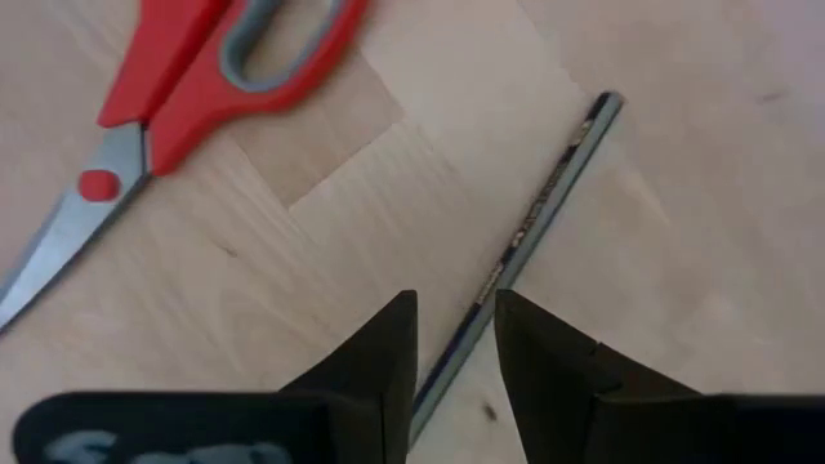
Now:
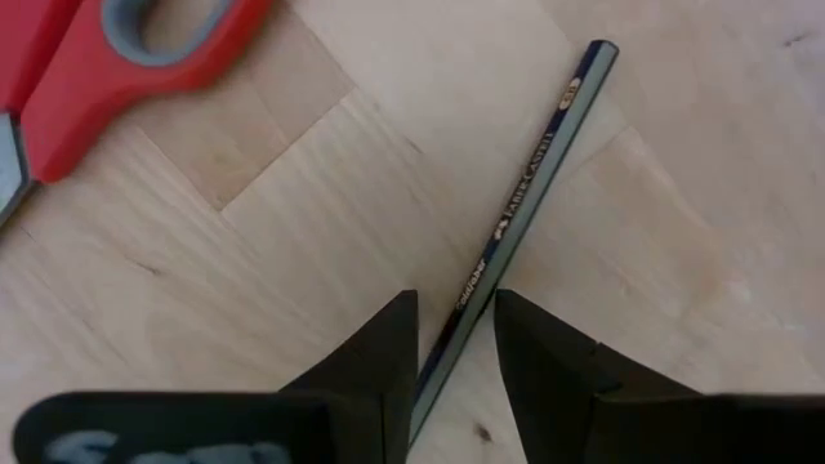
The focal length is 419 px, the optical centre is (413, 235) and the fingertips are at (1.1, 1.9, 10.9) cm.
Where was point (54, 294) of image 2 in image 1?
[151, 266]
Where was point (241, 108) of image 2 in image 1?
[313, 129]
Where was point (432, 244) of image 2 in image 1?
[459, 248]
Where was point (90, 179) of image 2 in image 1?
[190, 176]
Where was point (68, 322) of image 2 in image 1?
[160, 292]
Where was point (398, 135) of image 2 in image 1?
[437, 157]
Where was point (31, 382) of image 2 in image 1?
[124, 338]
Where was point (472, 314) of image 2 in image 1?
[490, 308]
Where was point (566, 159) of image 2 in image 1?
[576, 184]
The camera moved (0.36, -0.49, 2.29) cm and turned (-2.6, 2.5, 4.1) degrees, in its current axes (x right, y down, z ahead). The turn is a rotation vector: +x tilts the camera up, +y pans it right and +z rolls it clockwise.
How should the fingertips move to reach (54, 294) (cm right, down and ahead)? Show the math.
In image 1: (151, 266)
Lens distortion: small
Without the rotation = (151, 266) rotated by (2.6, -2.5, -4.1) degrees = (128, 267)
Parallax in x = 128 - 54 = 74 px
Pixels from centre = 128 - 413 = -285 px
Depth = (focal length * move right - pixels from centre * move ahead) / parallax = (419 * 0.36 - (-285) * 2.29) / 74 = (150.84 - (-652.65)) / 74 = 803.49 / 74 = 10.9 cm
Right of the camera: about -9.5 cm
Down from the camera: about 1.6 cm
Offset = (right, down, depth) - fingertips = (-9.5, 1.6, 10.9) - (1.1, 1.9, 10.9) = (-10.6, -0.3, 0.0) cm
If I closed now, would that point be between the fingertips? no
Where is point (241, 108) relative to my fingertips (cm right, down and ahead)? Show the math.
In image 1: (313, 129)
Lens distortion: small
Without the rotation = (313, 129) rotated by (2.6, -2.5, -4.1) degrees = (284, 115)
Parallax in x = 284 - 241 = 43 px
Pixels from centre = 284 - 413 = -129 px
Depth = (focal length * move right - pixels from centre * move ahead) / parallax = (419 * 0.36 - (-129) * 2.29) / 43 = (150.84 - (-295.41)) / 43 = 446.25 / 43 = 10.4 cm
Right of the camera = (x - centre x) * depth / focal length = (241 - 413) * 10.4 / 419 = -4.3 cm
Down from the camera = (y - centre y) * depth / focal length = (108 - 235) * 10.4 / 419 = -3.2 cm
Offset = (right, down, depth) - fingertips = (-4.3, -3.2, 10.4) - (1.1, 1.9, 10.9) = (-5.4, -5.1, -0.5) cm
If I closed now, would that point be between the fingertips? no
